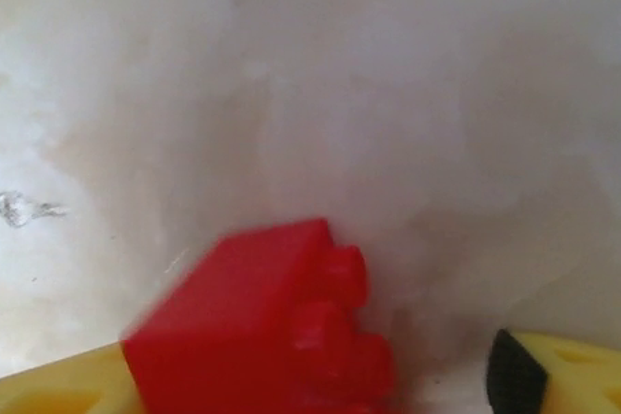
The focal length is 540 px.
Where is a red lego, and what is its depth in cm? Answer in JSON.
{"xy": [257, 372], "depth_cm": 6.7}
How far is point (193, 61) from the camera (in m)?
0.086
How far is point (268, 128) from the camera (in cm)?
8.7
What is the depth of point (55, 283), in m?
0.105
